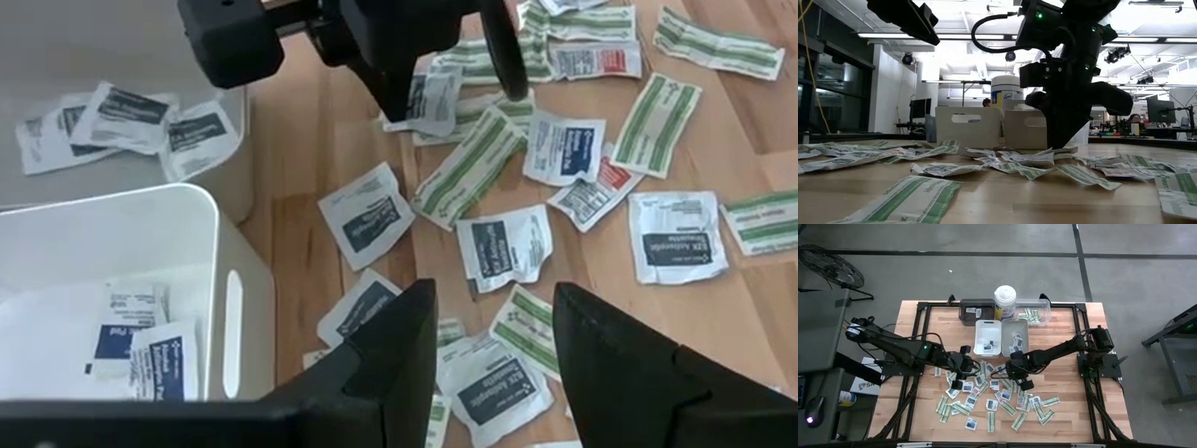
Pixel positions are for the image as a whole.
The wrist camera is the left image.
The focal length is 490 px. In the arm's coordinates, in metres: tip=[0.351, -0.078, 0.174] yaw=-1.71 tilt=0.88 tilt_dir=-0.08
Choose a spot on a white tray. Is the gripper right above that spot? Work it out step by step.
White tray: at (108, 277)
Going straight down, the gripper lands at: (502, 423)
Offset right in the picture ≈ -0.234 m
Offset up in the picture ≈ 0.082 m
Picture right, in the arm's axes = (cos(yaw), sin(yaw)) = (cos(-1.71), sin(-1.71)) = (-0.139, -0.990)
Picture up, in the arm's axes = (-sin(yaw), cos(yaw)) = (0.990, -0.139)
Move = offset right · picture right + offset up · picture up = -0.234 · (-0.139, -0.990) + 0.082 · (0.990, -0.139) = (0.114, 0.220) m
New position = tip + move = (0.351, -0.078) + (0.114, 0.220) = (0.465, 0.142) m
Distance to move = √(0.114² + 0.220²) = 0.248 m
Lined up (within 0.02 m)? 0.248 ≥ 0.02, so no
